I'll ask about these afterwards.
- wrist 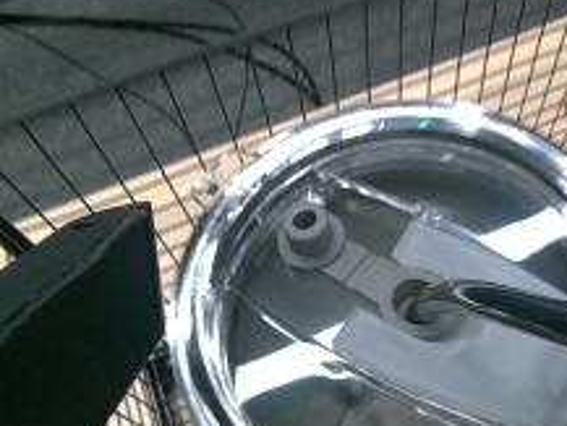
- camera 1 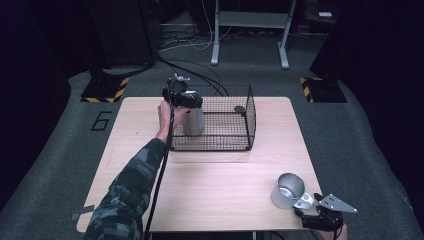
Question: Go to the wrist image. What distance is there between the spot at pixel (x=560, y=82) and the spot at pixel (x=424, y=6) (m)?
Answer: My estimate is 1.03 m.

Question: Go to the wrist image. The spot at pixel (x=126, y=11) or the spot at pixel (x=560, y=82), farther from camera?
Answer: The spot at pixel (x=126, y=11) is the farther one.

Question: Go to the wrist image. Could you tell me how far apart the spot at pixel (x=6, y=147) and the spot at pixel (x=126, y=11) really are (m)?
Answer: Best guess: 0.45 m.

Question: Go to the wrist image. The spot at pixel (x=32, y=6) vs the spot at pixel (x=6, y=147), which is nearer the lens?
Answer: The spot at pixel (x=6, y=147) is the nearer one.

